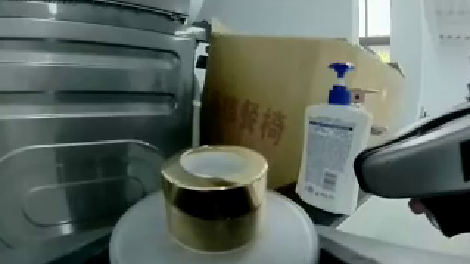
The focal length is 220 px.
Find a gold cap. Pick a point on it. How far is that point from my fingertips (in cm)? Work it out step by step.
Where the fingertips would meet: pixel (220, 225), depth ≈ 11.0 cm
Gold cap: pixel (212, 186), depth ≈ 6.7 cm
Ahead = object depth - fingertip depth = 6.7 - 11.0 = -4.3 cm
Right of the fingertips ≈ -0.6 cm
Down from the fingertips ≈ -3.4 cm
Straight-line distance = sqrt(ahead^2 + right^2 + down^2) = sqrt((-4.3)^2 + (-0.6)^2 + (-3.4)^2) = 5.5 cm
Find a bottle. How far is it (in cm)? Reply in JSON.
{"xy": [338, 129], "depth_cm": 25.4}
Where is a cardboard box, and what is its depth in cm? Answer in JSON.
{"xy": [262, 81], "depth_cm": 57.4}
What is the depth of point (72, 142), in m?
0.380
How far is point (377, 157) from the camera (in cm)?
9.6
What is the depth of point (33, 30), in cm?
30.6
